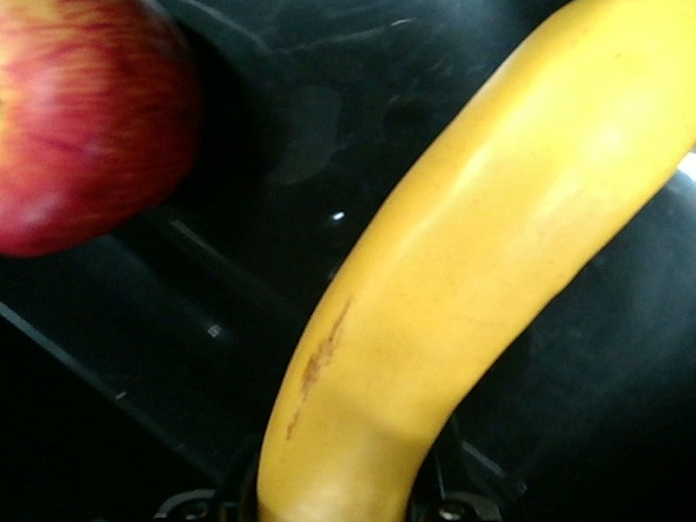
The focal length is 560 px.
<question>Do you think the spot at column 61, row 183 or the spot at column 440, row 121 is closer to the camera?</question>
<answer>The spot at column 61, row 183</answer>
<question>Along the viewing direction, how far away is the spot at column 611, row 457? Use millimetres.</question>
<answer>169 mm</answer>
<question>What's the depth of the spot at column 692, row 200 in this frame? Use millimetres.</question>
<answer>148 mm</answer>
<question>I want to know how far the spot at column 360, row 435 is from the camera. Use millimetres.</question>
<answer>116 mm</answer>
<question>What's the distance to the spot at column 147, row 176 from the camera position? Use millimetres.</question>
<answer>136 mm</answer>
